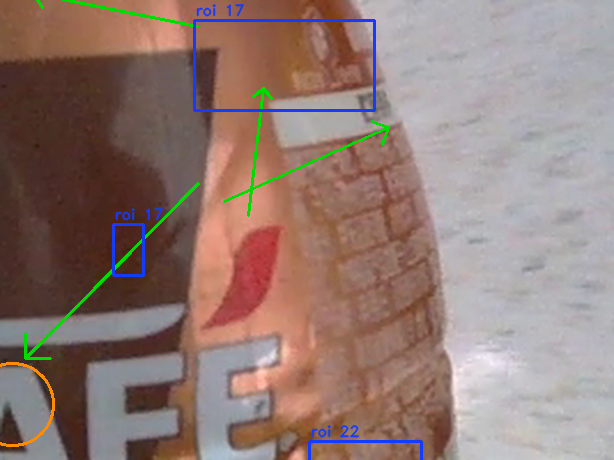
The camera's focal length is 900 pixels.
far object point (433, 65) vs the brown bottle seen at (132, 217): point (433, 65)
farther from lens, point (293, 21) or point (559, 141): point (559, 141)
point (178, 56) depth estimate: 5.9 centimetres
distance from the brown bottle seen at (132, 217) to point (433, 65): 23.0 centimetres
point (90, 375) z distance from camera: 5.7 centimetres
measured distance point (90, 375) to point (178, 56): 2.2 centimetres
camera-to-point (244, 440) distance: 6.1 centimetres
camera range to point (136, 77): 5.8 centimetres
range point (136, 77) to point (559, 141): 25.3 centimetres
